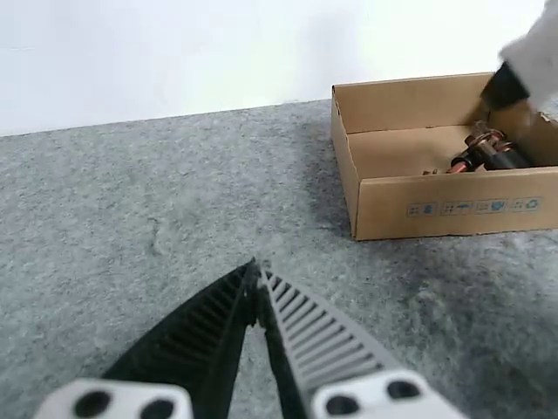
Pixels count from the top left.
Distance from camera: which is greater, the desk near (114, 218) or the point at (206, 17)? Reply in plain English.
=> The point at (206, 17) is deeper.
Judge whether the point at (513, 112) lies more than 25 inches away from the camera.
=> Nope.
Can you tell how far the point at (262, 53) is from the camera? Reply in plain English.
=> Roughly 16.4 inches.
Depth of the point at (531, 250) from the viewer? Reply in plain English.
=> 10.2 inches from the camera.
